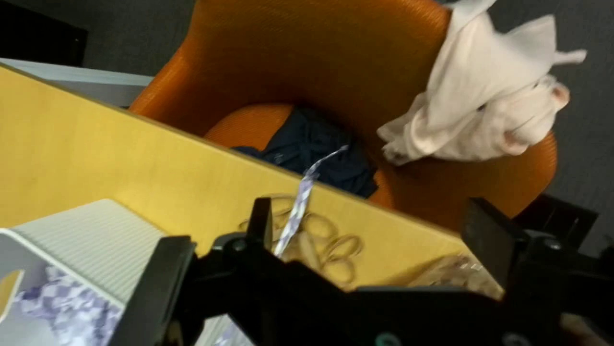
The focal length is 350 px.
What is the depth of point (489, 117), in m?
0.37
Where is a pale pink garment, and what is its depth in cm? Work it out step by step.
Location: (479, 96)
Edges: (433, 67), (548, 132)
Size in pixels = √((548 - 433)² + (132 - 67)²) = 132 px
Actual size ≈ 13.5 cm
Depth = focal length × actual size / size in pixels = 350 × 13.5 / 132 = 35.8 cm
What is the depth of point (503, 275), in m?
0.13
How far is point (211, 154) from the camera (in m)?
0.47
